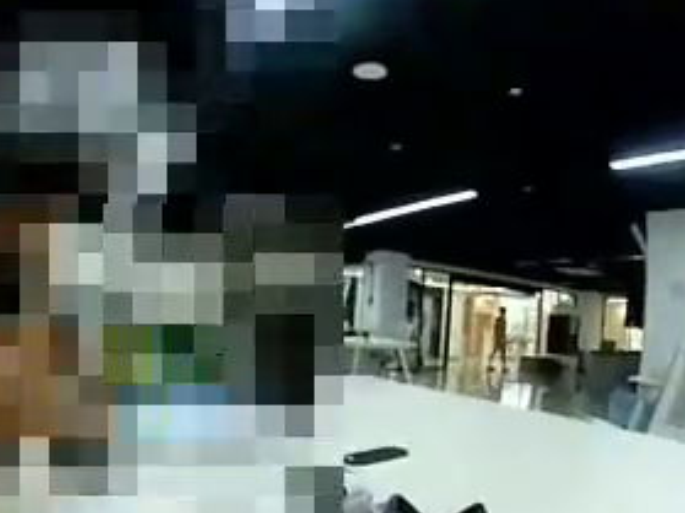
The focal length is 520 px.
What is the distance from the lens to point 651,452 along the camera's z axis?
2.557 ft

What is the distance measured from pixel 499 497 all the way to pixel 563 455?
286mm

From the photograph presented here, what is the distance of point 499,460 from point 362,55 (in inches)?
110.61

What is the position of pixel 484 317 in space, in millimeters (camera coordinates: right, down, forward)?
(1469, 599, 5178)

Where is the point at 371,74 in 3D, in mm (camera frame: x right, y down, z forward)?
(201, -1208, 3274)

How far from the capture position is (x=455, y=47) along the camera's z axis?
287.3 centimetres

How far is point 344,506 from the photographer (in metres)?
0.449

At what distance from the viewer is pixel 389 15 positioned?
265.3 cm

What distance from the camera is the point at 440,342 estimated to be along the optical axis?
520.3 cm

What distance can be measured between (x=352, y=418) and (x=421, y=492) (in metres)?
0.443

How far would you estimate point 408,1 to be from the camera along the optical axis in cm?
251.9

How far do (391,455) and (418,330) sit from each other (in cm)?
463.7

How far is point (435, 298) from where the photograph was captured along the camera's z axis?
5287 millimetres

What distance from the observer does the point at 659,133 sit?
10.921ft

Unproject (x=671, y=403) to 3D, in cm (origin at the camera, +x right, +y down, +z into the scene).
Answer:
(100.9, 39.4, 129.9)

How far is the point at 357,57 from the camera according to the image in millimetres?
3092
